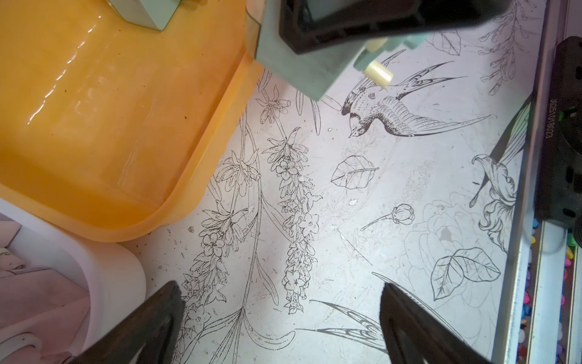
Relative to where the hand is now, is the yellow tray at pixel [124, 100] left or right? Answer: Left.
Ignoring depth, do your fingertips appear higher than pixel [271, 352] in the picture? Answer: Yes.
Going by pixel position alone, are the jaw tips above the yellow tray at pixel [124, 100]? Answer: No.
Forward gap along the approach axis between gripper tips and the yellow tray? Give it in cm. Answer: 17.6 cm.
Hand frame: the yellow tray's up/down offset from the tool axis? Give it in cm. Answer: Up 5.8 cm.
